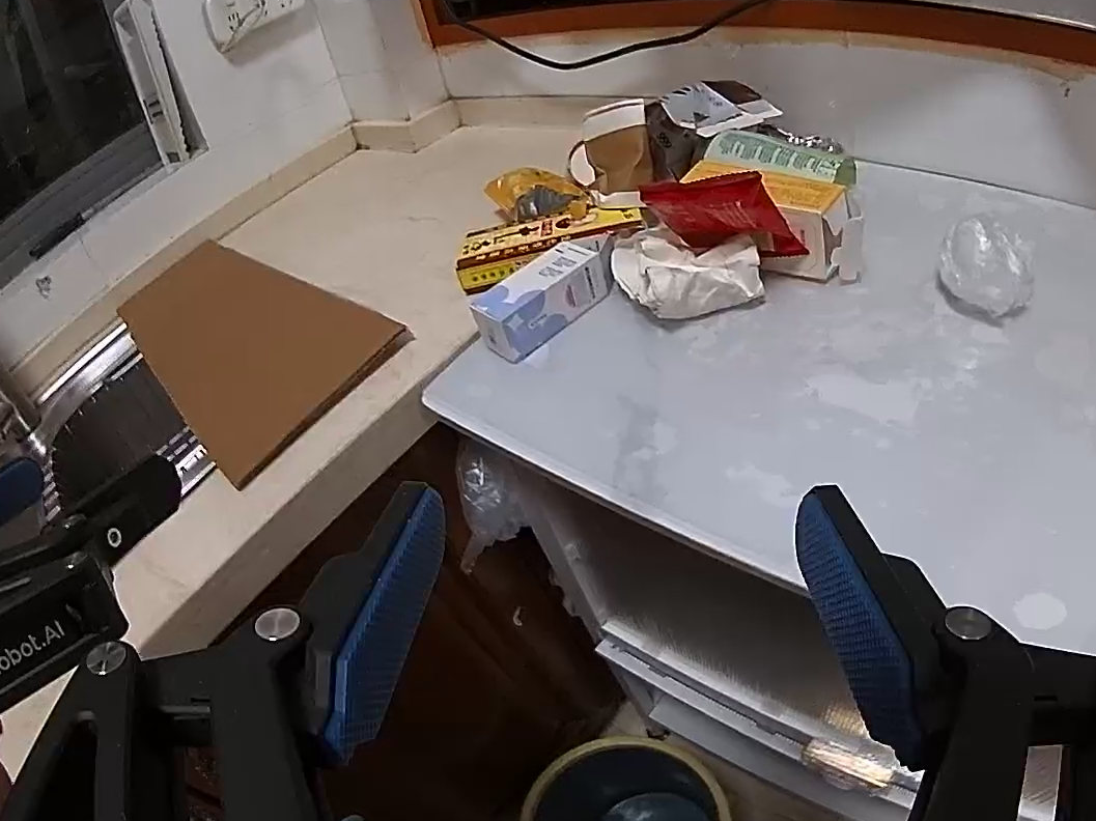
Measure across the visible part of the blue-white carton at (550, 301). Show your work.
Physical size ≈ 4.7 cm
Edges: (528, 265), (566, 326)
Size in pixels = √((566 − 528)² + (326 − 265)²) = 72 px
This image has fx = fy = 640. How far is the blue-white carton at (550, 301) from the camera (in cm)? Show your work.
Depth = focal length × physical size / size in pixels = 640 × 4.7 / 72 = 41.8 cm
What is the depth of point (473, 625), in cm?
54.0
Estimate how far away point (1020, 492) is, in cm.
25.1
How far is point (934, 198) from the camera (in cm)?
45.8
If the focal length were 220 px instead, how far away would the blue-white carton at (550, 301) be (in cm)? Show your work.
Depth = focal length × physical size / size in pixels = 220 × 4.7 / 72 = 14.4 cm
